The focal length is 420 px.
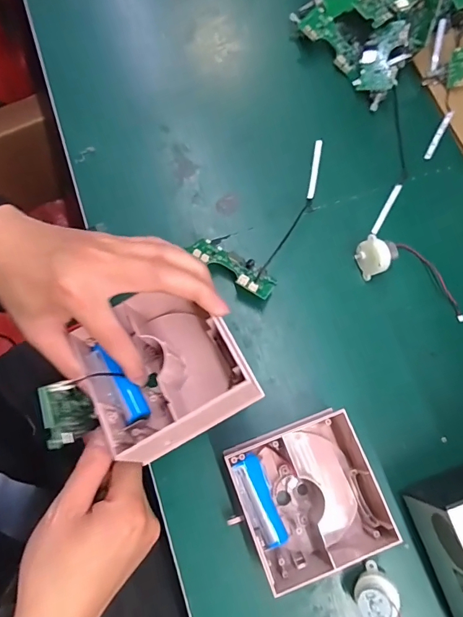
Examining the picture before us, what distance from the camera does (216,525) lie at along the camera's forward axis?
352 mm

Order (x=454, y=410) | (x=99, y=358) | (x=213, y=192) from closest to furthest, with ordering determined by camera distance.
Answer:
(x=99, y=358) → (x=454, y=410) → (x=213, y=192)

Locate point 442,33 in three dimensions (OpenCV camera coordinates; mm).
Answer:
(231, -301, 460)

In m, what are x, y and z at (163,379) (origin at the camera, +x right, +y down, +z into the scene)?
(-0.045, 0.047, 0.280)

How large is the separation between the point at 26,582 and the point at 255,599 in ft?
0.579

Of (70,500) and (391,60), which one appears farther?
(391,60)

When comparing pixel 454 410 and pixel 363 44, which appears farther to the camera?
pixel 363 44

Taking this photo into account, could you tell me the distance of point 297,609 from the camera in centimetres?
33.3

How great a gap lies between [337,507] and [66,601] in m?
0.205

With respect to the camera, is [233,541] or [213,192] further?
[213,192]

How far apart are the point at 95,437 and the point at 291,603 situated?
203mm

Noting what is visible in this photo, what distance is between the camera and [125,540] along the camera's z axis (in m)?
0.271

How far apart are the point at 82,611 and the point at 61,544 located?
0.138 ft

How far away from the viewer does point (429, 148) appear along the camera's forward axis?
1.444 ft

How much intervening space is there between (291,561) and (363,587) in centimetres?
5.4

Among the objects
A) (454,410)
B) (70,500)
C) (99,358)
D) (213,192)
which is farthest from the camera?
(213,192)

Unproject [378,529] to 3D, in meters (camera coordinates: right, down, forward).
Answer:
(0.111, 0.168, 0.322)

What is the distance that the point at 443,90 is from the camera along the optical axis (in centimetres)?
45.2

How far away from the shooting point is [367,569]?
1.097 ft

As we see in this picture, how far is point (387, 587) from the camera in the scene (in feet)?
1.036

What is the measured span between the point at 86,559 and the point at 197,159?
1.205ft

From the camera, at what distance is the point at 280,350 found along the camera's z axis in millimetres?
392

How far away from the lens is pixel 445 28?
1.524ft
